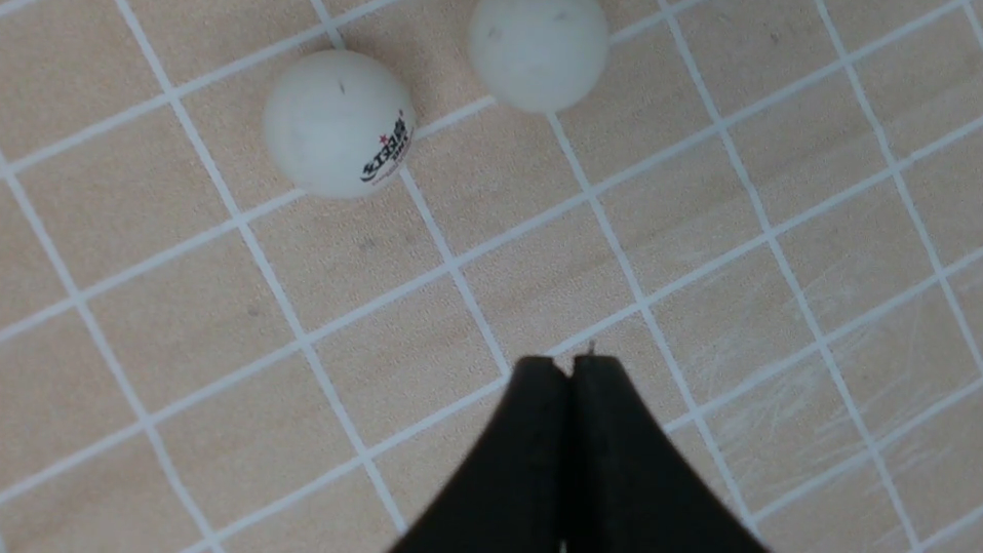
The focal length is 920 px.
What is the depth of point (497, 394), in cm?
28.1
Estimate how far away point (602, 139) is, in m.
0.29
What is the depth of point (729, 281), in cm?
29.6
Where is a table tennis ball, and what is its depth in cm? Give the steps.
Location: (340, 113)
Edges: (268, 101), (409, 148)
Size in the image = sqrt((409 - 268)**2 + (148 - 101)**2) = 149 px
Physical size ~ 3.8 cm
Depth = focal length * physical size / size in the image = 920 * 3.8 / 149 = 23.5 cm
